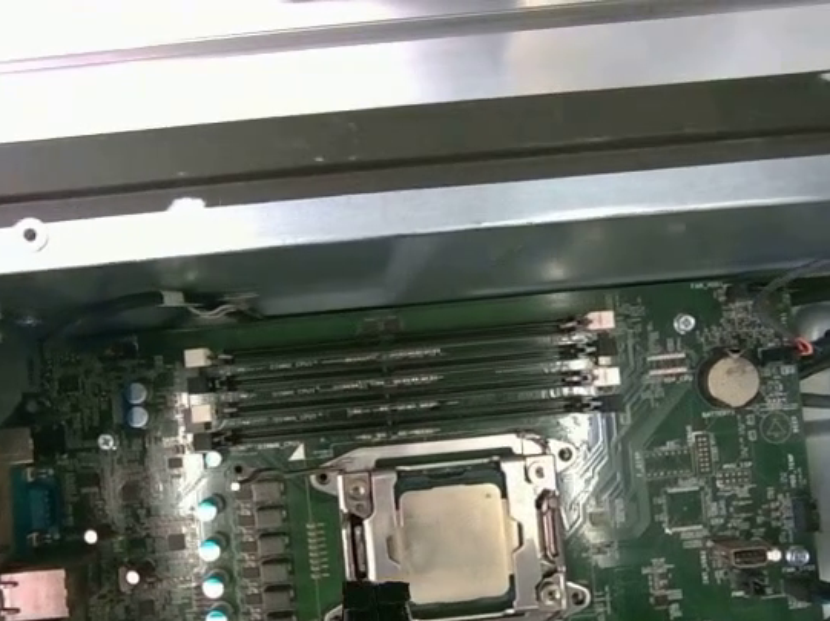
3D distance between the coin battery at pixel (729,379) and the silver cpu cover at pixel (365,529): 15.0cm.
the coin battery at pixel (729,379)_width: 2.3cm.
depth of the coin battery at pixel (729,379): 23.1cm.
